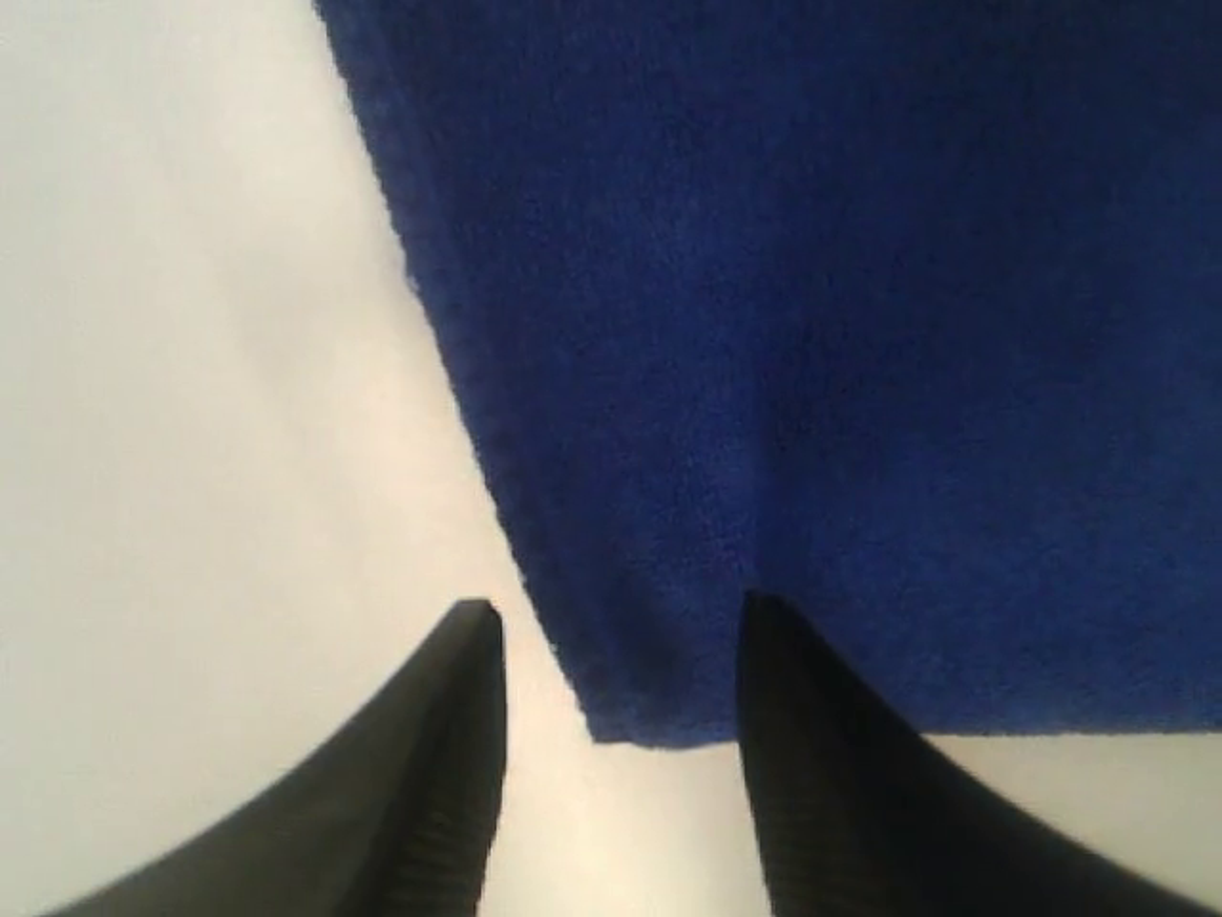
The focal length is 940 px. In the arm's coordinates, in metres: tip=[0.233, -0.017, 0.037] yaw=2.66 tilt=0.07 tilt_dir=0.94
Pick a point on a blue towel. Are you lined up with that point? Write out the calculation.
Blue towel: at (821, 297)
Going straight down, the gripper lands at: (620, 579)
Error right in the image: about 0.027 m
Error up in the image: about 0.042 m
Image right, in the arm's axes = (cos(yaw), sin(yaw)) = (cos(2.66), sin(2.66)) = (-0.886, 0.463)
Image up, in the arm's axes = (-sin(yaw), cos(yaw)) = (-0.463, -0.886)
Move = error right * image right + error up * image up = 0.027 * (-0.886, 0.463) + 0.042 * (-0.463, -0.886) = (-0.043, -0.025) m
New position = tip + move = (0.233, -0.017) + (-0.043, -0.025) = (0.190, -0.042) m
Length of the move = sqrt((-0.043)^2 + (-0.025)^2) = 0.050 m
Lined up (within 0.02 m)? 0.050 >= 0.02, so no
